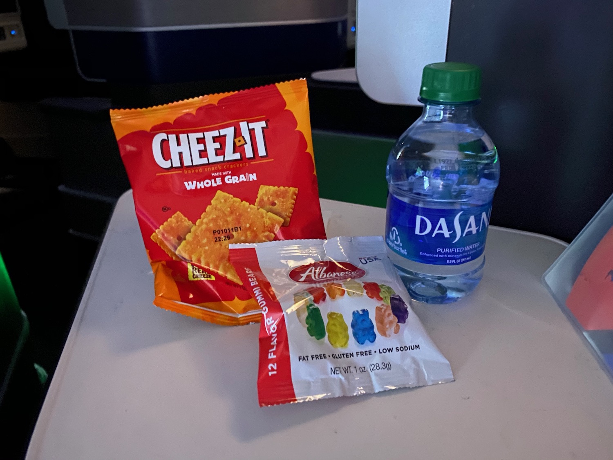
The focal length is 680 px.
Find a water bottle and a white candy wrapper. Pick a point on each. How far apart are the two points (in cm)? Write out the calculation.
Water bottle: at (442, 189), depth ≈ 41.0 cm
White candy wrapper: at (334, 321), depth ≈ 33.2 cm
Offset across the image ≈ 9.7 cm
Depth offset = 41.0 - 33.2 = 7.8 cm
Straight-line distance = √(offset across the image² + depth offset²) = √(9.7² + 7.8²) = 12.4 cm
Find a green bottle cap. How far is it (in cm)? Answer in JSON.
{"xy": [450, 82], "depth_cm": 33.1}
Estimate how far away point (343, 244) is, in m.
0.373
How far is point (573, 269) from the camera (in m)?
0.380
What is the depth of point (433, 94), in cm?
33.8
